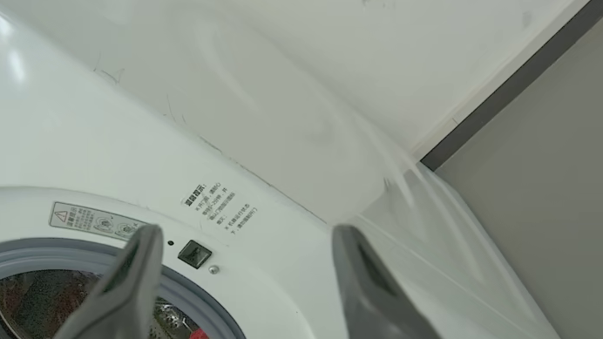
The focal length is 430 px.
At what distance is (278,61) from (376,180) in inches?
9.96

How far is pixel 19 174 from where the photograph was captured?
0.285 m

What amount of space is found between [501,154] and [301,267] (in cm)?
64.8

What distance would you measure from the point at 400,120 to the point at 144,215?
704 mm

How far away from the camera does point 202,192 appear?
301 mm

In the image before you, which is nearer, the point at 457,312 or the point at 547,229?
the point at 457,312

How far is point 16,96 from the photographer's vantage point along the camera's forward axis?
0.260 meters

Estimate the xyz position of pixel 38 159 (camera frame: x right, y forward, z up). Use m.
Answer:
(-0.184, 0.281, 0.008)

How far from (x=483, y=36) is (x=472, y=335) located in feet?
2.097

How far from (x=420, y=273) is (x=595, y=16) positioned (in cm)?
72.2

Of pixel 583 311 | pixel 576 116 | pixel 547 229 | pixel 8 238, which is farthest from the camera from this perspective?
pixel 576 116

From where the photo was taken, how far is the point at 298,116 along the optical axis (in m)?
0.501

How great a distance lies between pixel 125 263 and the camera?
0.091 m

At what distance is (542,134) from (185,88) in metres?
0.699

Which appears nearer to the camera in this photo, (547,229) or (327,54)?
(547,229)

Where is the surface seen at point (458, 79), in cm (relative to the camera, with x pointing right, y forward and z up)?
(30.1, 90.1, 17.2)

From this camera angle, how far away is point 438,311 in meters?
0.367

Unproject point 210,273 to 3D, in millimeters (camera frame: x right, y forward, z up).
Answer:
(-79, 361, -90)

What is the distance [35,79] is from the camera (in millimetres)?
256

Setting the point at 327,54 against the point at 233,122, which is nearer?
the point at 233,122

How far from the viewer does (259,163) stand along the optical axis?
320 mm

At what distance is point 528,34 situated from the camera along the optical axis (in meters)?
0.862

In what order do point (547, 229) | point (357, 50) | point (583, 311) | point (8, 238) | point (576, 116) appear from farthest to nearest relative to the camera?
point (357, 50), point (576, 116), point (547, 229), point (583, 311), point (8, 238)
